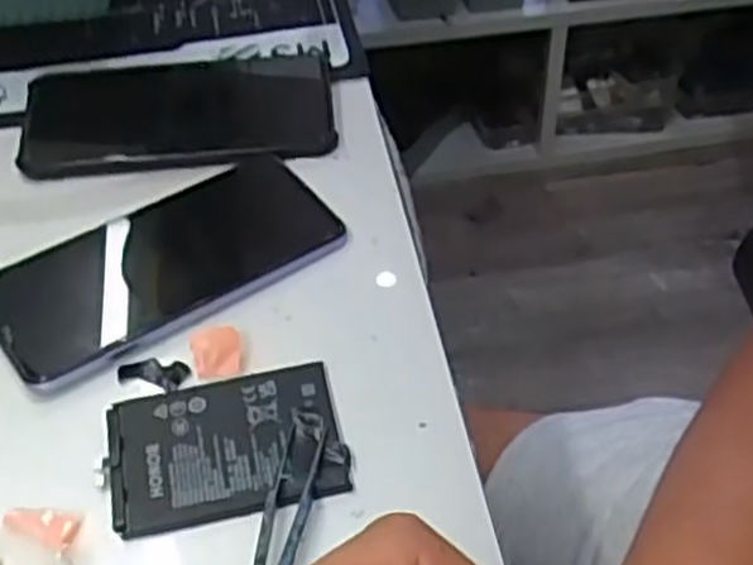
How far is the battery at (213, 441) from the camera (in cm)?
37.4
